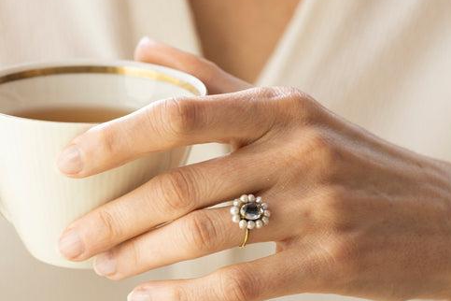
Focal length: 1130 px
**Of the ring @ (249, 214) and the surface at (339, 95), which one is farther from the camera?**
surface at (339, 95)

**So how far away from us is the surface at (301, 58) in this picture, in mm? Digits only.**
574

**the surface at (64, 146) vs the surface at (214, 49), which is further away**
surface at (214, 49)

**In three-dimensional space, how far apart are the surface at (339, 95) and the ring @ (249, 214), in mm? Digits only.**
220

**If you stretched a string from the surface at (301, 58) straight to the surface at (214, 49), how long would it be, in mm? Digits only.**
45

